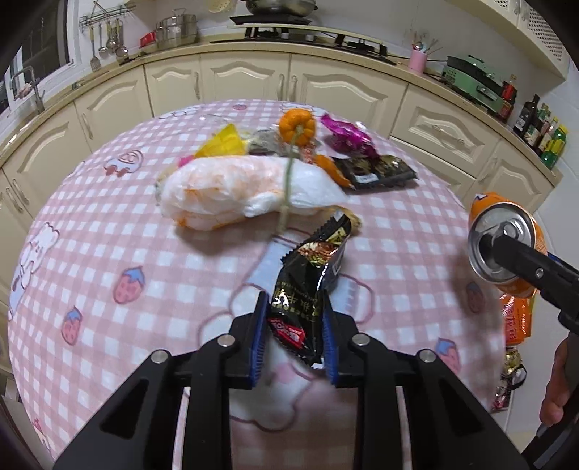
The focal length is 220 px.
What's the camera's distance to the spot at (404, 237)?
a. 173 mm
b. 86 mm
a. 173 mm
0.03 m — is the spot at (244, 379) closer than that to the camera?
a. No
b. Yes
a. No
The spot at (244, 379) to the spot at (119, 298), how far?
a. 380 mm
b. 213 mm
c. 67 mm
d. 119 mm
d. 119 mm
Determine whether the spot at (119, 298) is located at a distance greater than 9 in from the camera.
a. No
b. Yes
a. No
